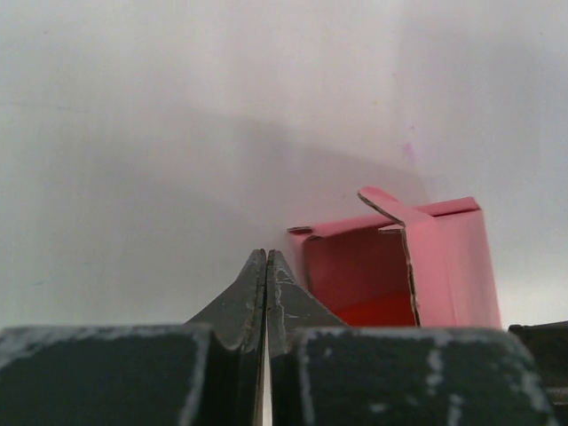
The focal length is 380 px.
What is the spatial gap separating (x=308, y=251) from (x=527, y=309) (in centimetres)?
13.6

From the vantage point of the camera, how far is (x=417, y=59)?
19.6 cm

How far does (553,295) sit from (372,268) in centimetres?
12.7

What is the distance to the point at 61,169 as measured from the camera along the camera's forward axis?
0.430ft

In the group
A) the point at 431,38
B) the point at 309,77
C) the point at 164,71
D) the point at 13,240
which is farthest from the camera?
the point at 431,38

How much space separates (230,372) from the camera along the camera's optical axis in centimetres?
4.5

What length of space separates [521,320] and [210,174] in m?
0.182

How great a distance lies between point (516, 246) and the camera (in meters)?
0.210

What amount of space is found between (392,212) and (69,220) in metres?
0.122

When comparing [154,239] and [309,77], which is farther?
[309,77]

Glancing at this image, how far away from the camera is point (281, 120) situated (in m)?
0.164

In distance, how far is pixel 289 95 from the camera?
6.56 inches

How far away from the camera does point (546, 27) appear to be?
0.236m

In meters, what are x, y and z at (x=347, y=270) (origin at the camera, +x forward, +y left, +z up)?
(0.165, -0.027, -0.025)

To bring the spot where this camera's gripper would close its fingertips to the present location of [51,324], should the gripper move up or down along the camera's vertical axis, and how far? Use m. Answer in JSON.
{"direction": "down", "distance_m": 0.019}

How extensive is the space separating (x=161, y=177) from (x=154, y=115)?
2.4cm

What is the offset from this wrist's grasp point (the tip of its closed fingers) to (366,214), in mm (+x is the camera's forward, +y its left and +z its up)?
(28, -45, 18)

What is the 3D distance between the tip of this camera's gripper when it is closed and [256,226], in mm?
15

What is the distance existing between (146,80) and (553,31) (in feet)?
0.800

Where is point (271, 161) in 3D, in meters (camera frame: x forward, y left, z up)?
(0.161, 0.006, 0.022)

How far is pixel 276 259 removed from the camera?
134 mm

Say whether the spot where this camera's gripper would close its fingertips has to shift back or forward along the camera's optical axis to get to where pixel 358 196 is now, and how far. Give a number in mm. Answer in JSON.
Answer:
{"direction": "forward", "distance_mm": 25}

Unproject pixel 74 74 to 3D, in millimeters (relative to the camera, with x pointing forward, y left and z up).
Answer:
(135, 76, 50)

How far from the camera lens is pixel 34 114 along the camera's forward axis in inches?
5.08

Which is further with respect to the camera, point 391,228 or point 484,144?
point 484,144

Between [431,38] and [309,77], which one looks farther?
[431,38]

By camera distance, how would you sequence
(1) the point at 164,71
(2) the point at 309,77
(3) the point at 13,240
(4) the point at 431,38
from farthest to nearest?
(4) the point at 431,38, (2) the point at 309,77, (1) the point at 164,71, (3) the point at 13,240
